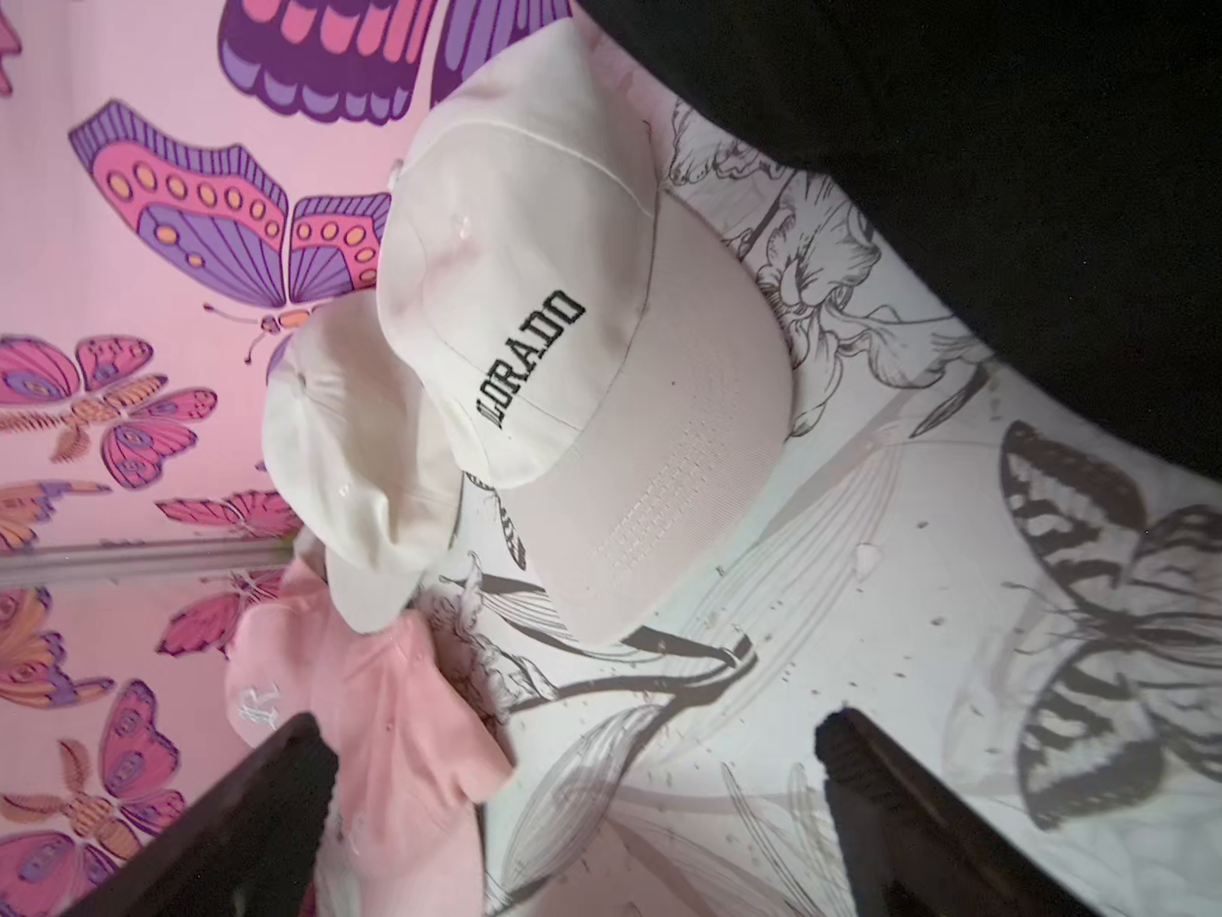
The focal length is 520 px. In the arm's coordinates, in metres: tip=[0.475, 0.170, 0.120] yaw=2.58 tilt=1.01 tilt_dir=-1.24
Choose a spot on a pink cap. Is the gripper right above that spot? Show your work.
Pink cap: at (425, 766)
Where the gripper would land: (844, 648)
Offset right in the picture ≈ -0.224 m
Offset up in the picture ≈ -0.102 m
Picture right, in the arm's axes = (cos(yaw), sin(yaw)) = (cos(2.58), sin(2.58)) = (-0.846, 0.533)
Picture up, in the arm's axes = (-sin(yaw), cos(yaw)) = (-0.533, -0.846)
Move = offset right * picture right + offset up * picture up = -0.224 * (-0.846, 0.533) + (-0.102) * (-0.533, -0.846) = (0.244, -0.033) m
Target = tip + move = (0.475, 0.170) + (0.244, -0.033) = (0.719, 0.137) m
Length of the move = sqrt(0.244^2 + (-0.033)^2) = 0.246 m
Lined up (within 0.02 m)? 0.246 >= 0.02, so no
